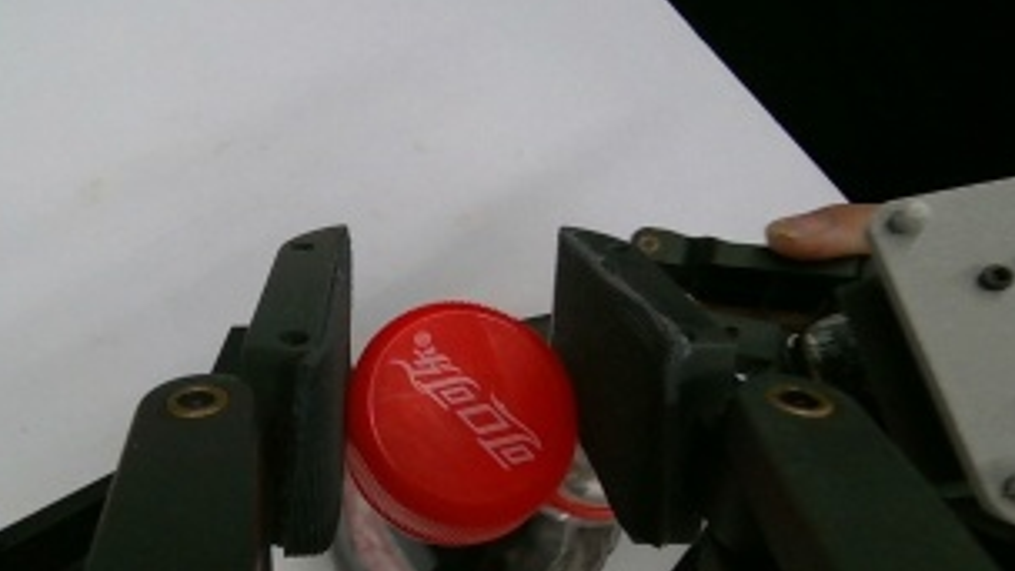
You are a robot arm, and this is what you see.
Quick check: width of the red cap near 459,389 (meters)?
0.03 m
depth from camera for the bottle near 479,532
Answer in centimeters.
8 cm
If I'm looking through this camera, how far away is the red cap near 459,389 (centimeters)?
9 cm
